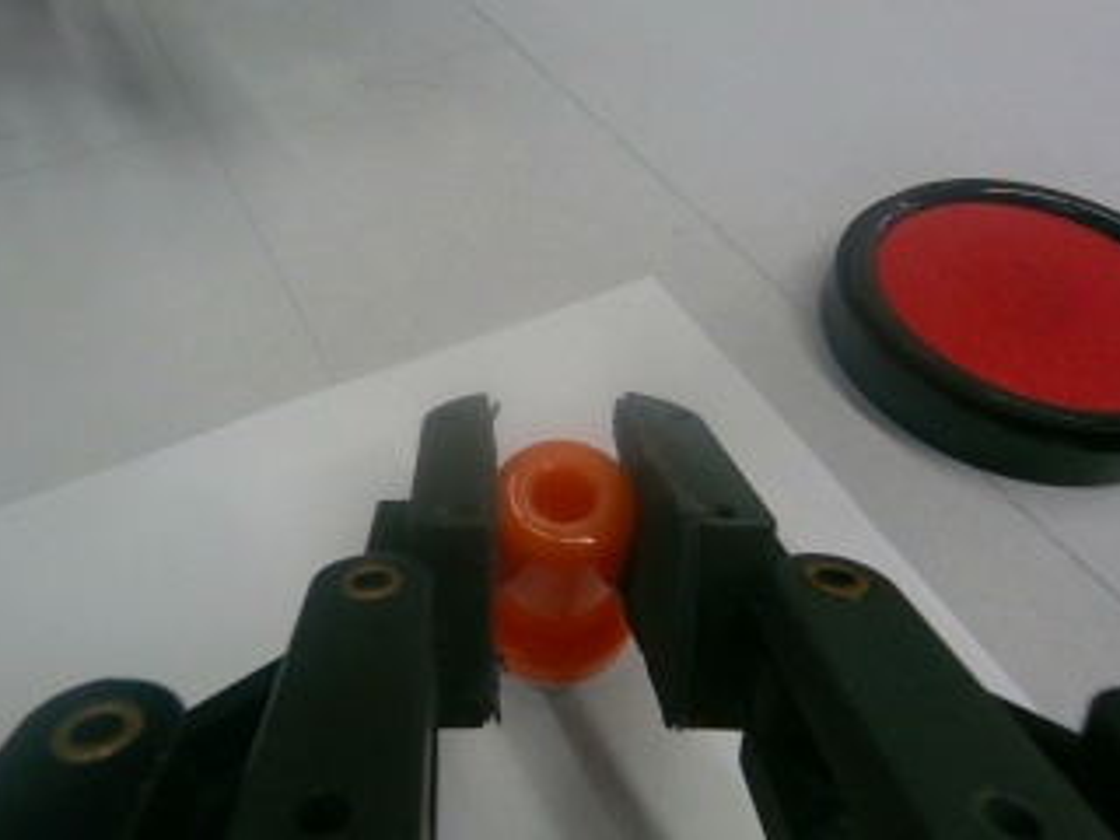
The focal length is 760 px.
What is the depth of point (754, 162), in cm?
18.5
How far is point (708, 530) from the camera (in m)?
0.07
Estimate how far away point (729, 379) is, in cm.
14.3
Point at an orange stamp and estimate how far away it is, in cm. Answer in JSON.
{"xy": [561, 565], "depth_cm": 8.8}
